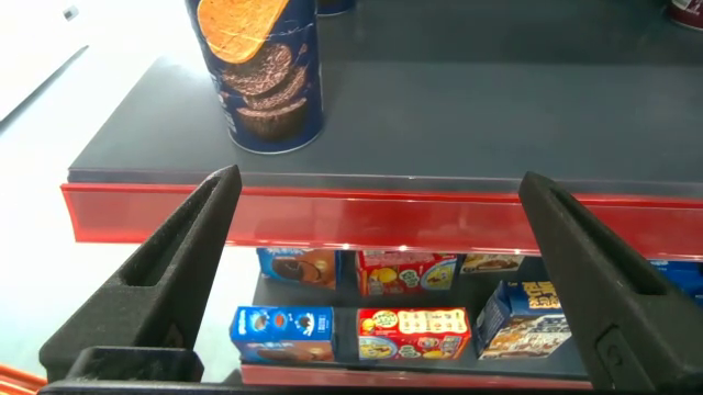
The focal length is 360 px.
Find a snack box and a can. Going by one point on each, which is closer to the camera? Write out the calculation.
Snack box: at (409, 334), depth ≈ 46.4 cm
Can: at (257, 34), depth ≈ 17.7 cm
Comparison: 17.7 < 46.4
Answer: can
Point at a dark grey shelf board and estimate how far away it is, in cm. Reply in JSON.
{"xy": [487, 89], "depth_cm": 27.3}
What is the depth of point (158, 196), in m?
0.223
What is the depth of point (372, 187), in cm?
21.6
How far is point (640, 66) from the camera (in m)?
0.292
